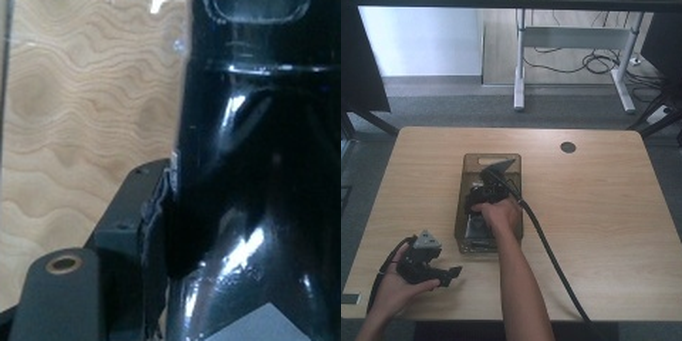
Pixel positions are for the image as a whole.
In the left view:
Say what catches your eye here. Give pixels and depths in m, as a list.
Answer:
- glossy black bottle (272, 131): 0.072 m

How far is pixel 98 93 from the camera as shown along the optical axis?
0.167 m

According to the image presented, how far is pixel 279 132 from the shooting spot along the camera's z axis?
0.071 meters

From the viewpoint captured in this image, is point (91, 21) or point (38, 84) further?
point (38, 84)

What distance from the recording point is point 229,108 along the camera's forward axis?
0.074m

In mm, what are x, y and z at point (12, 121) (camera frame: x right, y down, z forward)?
(-72, -23, 201)

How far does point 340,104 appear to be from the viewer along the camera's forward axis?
0.070m

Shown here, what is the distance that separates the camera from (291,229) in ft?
0.242

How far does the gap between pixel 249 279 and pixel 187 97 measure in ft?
0.121

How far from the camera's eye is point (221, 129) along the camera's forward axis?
75mm

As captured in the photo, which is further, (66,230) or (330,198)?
(66,230)

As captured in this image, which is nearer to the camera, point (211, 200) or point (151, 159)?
point (211, 200)

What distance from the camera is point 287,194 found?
0.240 feet

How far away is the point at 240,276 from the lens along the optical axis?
0.077 metres

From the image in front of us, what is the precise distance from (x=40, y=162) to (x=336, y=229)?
0.148 metres

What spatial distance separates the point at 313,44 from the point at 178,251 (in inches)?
1.88

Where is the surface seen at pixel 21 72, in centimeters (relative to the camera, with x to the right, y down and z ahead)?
(-6.6, -4.4, 19.4)

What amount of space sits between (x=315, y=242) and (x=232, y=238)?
16 millimetres
